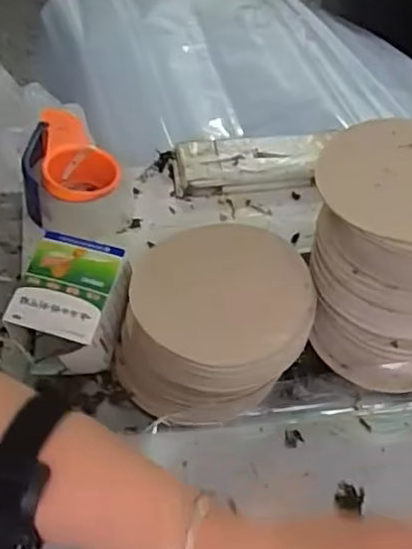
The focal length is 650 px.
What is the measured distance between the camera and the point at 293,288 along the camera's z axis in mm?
549

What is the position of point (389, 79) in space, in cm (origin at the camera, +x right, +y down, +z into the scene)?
(27.5, -29.1, 98.3)

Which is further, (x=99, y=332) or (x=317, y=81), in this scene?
(x=317, y=81)

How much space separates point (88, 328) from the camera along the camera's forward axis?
0.562 m

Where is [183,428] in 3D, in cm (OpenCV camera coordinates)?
(-1.9, 13.4, 55.4)

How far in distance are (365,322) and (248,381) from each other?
11.0 cm

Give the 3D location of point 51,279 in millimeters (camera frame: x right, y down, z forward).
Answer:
(-134, 5, 577)

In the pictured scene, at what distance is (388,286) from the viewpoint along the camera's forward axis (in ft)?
1.640

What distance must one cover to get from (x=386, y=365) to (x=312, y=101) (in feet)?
1.761

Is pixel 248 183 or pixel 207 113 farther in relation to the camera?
pixel 207 113

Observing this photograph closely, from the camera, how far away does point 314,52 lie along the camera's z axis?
105.8 cm

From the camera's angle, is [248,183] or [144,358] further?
[248,183]

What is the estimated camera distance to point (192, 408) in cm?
55.6

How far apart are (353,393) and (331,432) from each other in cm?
5.4

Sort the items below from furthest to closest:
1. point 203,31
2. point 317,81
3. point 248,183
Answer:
point 203,31
point 317,81
point 248,183

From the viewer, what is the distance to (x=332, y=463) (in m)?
0.532

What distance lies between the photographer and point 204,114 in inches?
42.70

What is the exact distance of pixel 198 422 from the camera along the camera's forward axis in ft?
1.830

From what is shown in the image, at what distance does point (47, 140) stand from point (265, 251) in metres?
0.275

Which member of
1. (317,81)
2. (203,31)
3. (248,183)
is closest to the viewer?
(248,183)

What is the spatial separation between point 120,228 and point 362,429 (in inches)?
12.86

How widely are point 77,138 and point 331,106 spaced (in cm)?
44.2

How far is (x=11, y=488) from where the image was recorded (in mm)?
314
